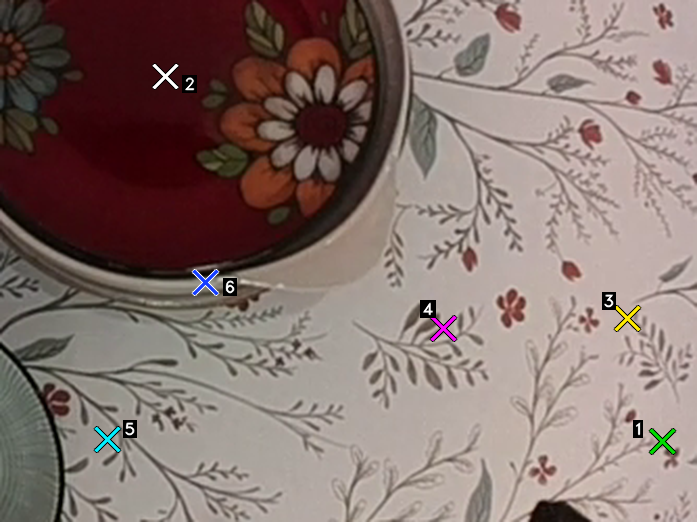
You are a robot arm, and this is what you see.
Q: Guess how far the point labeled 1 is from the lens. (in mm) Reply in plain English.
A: From the viewpoint of this photo, the point labeled 1 is 348 mm away.
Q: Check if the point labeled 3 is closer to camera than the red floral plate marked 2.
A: Nope
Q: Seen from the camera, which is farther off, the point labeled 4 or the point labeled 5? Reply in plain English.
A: In this photo, of the point labeled 4 and the point labeled 5, the more distant one is the point labeled 4.
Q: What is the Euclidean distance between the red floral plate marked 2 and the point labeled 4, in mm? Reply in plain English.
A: The 3D distance between the red floral plate marked 2 and the point labeled 4 comes to 163 mm.
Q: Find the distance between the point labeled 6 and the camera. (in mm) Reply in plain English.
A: From the lens, the point labeled 6 is about 239 mm away.
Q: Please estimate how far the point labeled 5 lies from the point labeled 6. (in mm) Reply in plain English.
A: A straight line from the point labeled 5 to the point labeled 6 would be 87 mm long.
